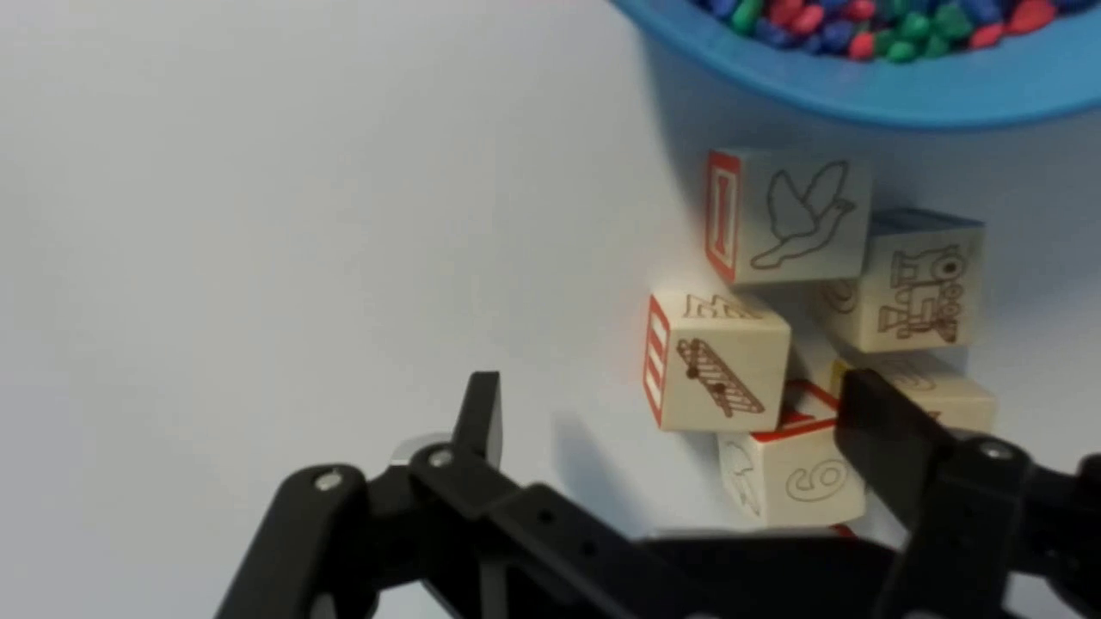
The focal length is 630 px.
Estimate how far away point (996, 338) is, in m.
0.186
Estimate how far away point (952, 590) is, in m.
0.074
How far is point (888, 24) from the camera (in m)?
0.116
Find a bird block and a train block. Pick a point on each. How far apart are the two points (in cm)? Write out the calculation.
Bird block: at (805, 220), depth ≈ 14.4 cm
Train block: at (924, 288), depth ≈ 15.1 cm
Difference in the image plane ≈ 3.5 cm
Depth difference = 15.1 - 14.4 = 0.7 cm
Straight-line distance = √(difference in the image plane² + depth difference²) = √(3.5² + 0.7²) = 3.6 cm
